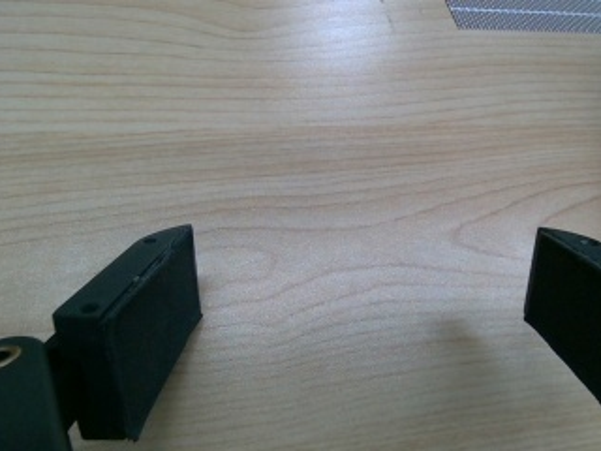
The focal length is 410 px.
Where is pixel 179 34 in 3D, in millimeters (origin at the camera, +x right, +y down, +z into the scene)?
(-44, -69, 150)

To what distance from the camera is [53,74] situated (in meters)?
0.135

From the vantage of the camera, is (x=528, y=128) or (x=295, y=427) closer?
(x=295, y=427)

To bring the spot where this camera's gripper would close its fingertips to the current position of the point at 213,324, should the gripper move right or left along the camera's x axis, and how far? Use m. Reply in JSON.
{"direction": "left", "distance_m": 0.038}

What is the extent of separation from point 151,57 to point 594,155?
0.532 ft

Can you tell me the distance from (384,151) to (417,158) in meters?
0.012

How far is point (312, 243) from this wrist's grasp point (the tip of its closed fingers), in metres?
0.014

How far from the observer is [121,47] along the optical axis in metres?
0.144

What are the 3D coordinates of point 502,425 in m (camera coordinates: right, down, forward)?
(0.049, 0.049, 0.096)

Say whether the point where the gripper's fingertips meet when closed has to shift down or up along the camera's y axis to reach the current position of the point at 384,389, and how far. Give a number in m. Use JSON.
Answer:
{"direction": "down", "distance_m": 0.032}

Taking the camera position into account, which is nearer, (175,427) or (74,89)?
(175,427)

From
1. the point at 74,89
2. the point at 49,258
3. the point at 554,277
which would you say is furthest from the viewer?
the point at 74,89

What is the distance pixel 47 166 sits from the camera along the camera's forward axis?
0.119 metres

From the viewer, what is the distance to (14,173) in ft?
0.383

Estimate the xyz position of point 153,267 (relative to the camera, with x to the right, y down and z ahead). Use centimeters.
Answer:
(-2.6, 0.8, 7.5)

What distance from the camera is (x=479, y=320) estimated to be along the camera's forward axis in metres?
0.108

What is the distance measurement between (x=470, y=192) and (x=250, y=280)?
75 millimetres

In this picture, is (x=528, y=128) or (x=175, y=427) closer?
(x=175, y=427)

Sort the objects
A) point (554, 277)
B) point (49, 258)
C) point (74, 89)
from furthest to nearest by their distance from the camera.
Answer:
point (74, 89)
point (49, 258)
point (554, 277)

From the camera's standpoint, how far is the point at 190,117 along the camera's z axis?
0.434 ft

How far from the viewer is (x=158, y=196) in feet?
0.386

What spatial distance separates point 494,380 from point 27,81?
163mm

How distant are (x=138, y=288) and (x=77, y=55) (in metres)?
0.109

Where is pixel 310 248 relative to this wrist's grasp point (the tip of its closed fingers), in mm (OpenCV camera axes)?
(-14, -1, 1)

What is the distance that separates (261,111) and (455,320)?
88mm

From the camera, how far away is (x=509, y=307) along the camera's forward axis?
0.111 meters

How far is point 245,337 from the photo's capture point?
0.332ft
